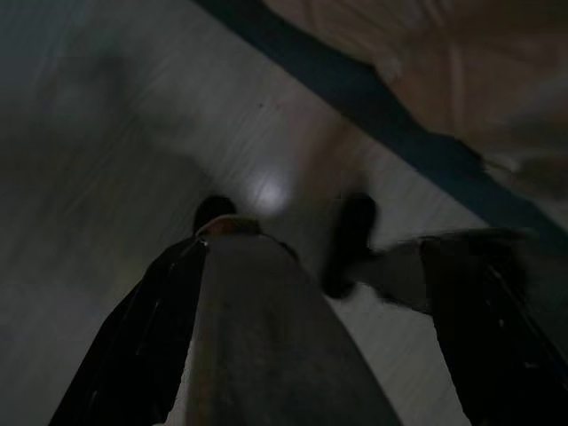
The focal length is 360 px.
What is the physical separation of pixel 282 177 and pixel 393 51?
0.315 metres

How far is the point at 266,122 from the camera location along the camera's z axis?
0.563 metres

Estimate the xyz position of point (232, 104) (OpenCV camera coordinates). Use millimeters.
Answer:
(-83, -164, 550)

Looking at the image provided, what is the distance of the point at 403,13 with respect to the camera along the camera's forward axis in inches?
9.75

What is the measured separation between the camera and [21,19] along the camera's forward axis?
0.494 meters

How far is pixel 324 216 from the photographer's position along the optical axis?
1.979 feet

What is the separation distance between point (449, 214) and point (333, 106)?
0.284 m

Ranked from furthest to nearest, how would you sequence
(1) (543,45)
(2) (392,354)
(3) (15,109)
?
(2) (392,354) → (3) (15,109) → (1) (543,45)

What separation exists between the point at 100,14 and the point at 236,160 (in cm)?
27.6

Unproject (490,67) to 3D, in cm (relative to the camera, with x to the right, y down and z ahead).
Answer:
(13.5, -9.6, 23.8)

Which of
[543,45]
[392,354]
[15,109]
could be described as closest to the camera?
[543,45]

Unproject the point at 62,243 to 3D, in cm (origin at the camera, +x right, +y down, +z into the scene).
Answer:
(-33.2, 4.7, 53.3)

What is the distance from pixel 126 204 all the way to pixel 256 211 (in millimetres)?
196

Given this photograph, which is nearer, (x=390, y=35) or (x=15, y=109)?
(x=390, y=35)

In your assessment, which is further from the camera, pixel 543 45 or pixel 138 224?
pixel 138 224

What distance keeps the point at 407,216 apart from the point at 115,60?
52.0cm

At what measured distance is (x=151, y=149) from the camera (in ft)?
1.768

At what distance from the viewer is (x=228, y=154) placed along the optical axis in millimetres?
560

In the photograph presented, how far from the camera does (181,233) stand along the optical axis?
56.3 centimetres

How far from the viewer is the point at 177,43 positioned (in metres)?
0.525

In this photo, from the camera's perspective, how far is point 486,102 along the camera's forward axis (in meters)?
0.266

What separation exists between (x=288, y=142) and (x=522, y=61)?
38.4 cm
